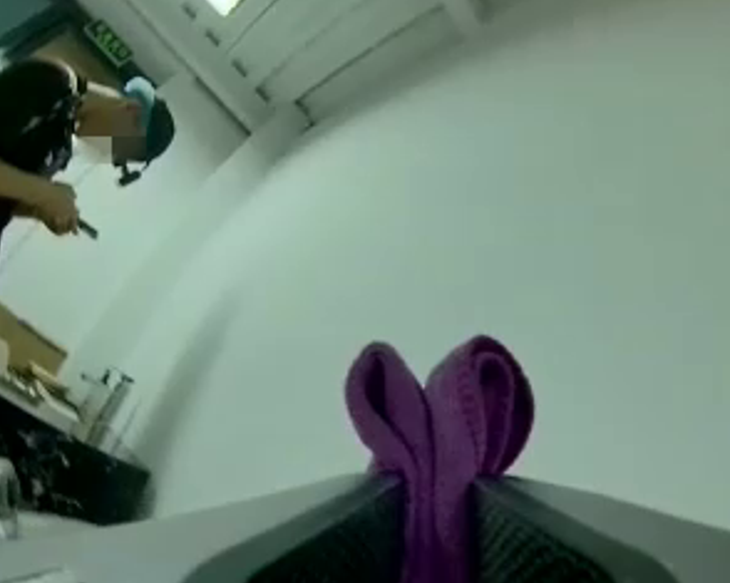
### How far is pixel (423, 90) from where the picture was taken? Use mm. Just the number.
1221

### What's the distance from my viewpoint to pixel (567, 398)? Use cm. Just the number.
30.0

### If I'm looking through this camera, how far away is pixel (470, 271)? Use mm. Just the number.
493

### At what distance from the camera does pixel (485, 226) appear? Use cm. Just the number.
52.9

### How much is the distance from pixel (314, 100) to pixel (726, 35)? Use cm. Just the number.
209.1

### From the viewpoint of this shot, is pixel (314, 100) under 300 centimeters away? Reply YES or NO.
YES

